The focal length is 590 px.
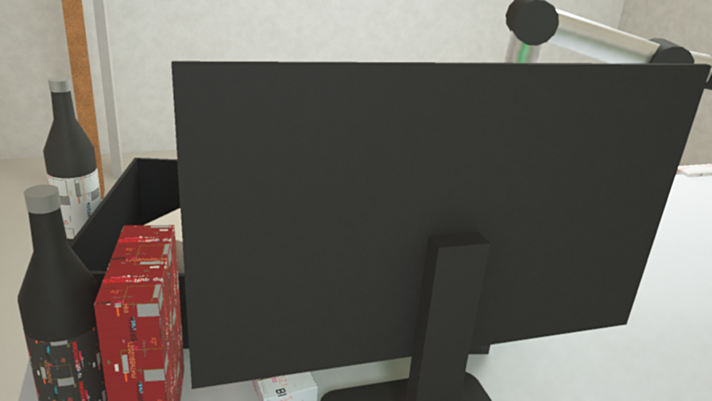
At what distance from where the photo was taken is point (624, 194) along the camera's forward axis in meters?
0.64

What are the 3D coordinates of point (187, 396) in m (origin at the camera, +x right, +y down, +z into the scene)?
(-0.213, 0.247, 0.749)

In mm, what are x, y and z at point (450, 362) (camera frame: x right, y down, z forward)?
(101, 174, 640)

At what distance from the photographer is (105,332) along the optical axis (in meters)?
0.57

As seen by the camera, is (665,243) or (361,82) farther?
(665,243)

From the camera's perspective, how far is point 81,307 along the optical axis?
60.4 cm

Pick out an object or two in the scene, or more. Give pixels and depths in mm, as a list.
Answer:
- bottle (59, 308): 589 mm
- box (141, 317): 567 mm

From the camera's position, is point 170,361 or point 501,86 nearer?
point 501,86

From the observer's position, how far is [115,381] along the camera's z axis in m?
0.59

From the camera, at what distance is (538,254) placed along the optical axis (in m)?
0.64

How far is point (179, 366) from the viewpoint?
2.423 feet

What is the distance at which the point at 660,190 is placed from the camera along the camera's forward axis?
0.66 m

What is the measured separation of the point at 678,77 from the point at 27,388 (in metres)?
0.83

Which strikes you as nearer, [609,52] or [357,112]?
[357,112]

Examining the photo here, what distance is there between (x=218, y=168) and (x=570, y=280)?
1.376ft

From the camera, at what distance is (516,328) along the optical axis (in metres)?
0.69

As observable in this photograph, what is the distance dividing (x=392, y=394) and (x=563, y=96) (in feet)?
1.40

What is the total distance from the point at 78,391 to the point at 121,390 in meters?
0.07
